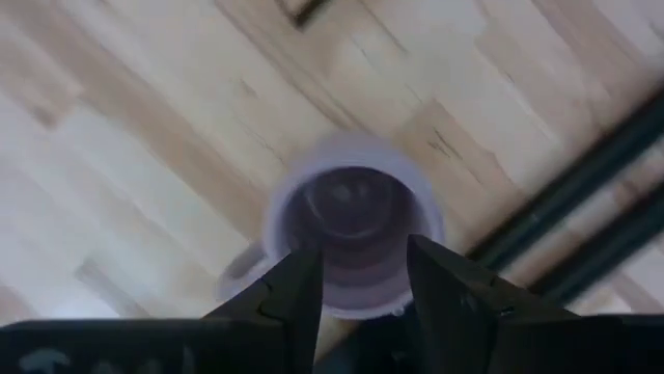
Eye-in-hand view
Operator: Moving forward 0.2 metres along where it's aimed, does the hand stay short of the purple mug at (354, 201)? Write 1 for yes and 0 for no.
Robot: 0
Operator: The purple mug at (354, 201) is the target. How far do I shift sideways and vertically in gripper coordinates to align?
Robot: right: 0.004 metres, then down: 0.034 metres
